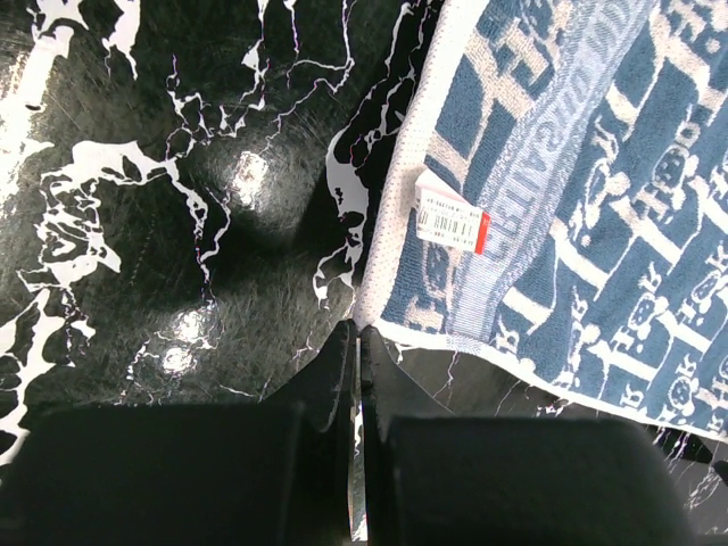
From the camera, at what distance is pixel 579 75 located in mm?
200

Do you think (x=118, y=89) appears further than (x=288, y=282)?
No

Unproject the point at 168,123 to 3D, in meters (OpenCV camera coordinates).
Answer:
(-0.062, -0.049, 0.139)

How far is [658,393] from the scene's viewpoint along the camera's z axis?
328 millimetres

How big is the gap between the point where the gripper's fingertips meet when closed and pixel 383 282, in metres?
0.02

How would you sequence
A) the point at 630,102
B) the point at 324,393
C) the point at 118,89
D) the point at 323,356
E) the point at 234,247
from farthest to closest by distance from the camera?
the point at 630,102
the point at 234,247
the point at 118,89
the point at 323,356
the point at 324,393

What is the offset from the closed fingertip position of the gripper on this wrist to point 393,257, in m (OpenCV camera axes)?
(0.012, -0.026, 0.009)

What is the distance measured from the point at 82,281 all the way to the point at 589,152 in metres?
0.23

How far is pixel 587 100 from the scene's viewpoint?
0.681 feet

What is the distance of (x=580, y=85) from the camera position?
203 mm

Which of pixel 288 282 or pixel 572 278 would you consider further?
pixel 572 278

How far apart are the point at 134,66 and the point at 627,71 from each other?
0.705 ft

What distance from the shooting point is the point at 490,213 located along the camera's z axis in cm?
20.2

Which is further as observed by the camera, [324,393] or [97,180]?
[97,180]

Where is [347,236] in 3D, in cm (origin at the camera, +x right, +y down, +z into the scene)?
(-0.7, -1.7, 18.0)

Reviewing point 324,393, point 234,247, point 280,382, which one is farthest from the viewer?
point 280,382

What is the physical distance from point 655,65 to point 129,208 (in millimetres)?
248

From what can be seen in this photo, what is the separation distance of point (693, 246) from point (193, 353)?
1.006ft

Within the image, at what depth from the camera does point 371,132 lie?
169mm

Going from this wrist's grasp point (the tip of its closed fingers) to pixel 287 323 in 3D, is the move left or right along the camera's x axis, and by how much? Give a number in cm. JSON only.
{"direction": "left", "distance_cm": 3.0}

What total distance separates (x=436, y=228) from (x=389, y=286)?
1.01 inches

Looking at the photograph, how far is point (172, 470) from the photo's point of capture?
3.1cm

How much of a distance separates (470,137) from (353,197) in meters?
0.06

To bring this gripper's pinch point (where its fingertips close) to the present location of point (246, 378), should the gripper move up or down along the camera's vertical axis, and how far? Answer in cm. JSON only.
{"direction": "down", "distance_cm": 2.2}

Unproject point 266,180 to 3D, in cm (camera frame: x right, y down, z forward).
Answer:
(-3.5, -3.5, 15.8)

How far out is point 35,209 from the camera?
132 mm

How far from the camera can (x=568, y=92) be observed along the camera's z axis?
20.1 centimetres
